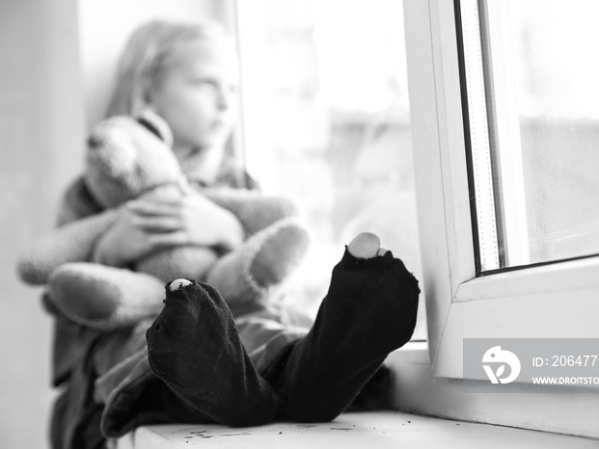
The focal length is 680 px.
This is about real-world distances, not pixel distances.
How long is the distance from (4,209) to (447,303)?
3.87ft

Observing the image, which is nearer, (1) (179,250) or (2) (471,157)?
(2) (471,157)

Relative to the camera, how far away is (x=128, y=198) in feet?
3.11

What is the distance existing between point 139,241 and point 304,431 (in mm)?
396

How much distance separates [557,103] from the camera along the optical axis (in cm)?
53

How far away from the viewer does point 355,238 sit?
56cm

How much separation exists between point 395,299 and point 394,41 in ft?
2.41

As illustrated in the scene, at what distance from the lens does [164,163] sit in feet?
3.08

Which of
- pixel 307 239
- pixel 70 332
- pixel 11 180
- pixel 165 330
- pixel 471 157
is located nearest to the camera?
pixel 165 330

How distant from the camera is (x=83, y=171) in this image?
1207mm

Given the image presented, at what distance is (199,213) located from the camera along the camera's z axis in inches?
35.3

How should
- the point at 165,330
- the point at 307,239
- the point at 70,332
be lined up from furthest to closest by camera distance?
the point at 70,332, the point at 307,239, the point at 165,330

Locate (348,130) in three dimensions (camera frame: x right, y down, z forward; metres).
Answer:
(0.10, -0.19, 1.34)

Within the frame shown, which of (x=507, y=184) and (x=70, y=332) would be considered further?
(x=70, y=332)

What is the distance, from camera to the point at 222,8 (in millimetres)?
1398

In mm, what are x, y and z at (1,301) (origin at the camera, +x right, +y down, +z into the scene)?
(-633, 163, 1454)

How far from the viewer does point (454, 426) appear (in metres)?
0.59

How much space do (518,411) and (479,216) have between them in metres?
0.17

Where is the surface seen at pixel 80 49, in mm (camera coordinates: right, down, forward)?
(-405, -324, 1264)

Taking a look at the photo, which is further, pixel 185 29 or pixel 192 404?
pixel 185 29

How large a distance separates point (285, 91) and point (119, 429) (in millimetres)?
875

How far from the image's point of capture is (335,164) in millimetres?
1357

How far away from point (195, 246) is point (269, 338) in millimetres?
253
